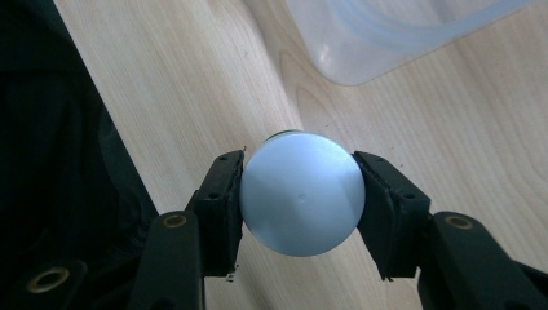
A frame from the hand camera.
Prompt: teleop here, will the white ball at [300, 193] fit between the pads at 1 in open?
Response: no

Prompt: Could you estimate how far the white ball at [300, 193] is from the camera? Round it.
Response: 3 in

